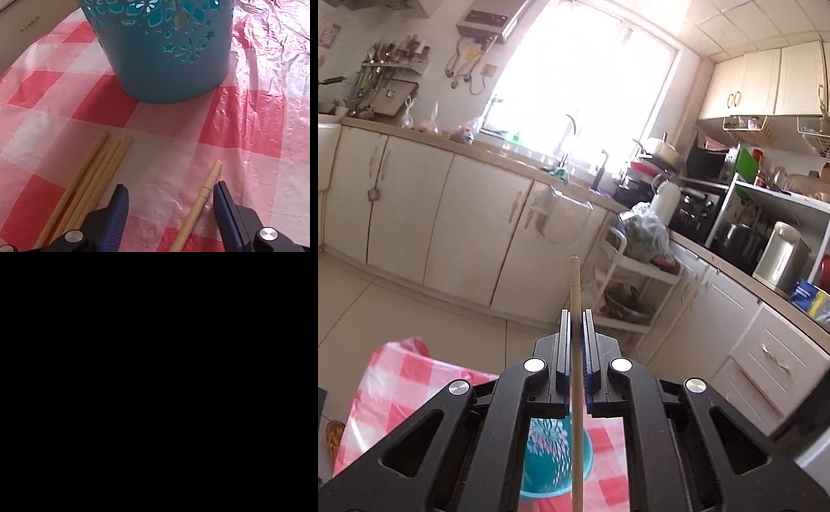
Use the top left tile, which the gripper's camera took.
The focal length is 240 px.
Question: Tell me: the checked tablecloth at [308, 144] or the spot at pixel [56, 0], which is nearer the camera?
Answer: The checked tablecloth at [308, 144] is the nearer one.

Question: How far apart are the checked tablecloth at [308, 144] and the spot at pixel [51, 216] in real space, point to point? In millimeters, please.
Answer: Roughly 171 millimeters.

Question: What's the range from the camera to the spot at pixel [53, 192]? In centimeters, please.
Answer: Roughly 15.0 centimeters.

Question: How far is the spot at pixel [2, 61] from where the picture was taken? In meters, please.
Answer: Roughly 1.028 meters from the viewpoint.

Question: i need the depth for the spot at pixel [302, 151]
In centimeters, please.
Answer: 12.8 centimeters.

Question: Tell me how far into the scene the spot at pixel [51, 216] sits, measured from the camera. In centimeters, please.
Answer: Depth: 13.6 centimeters.

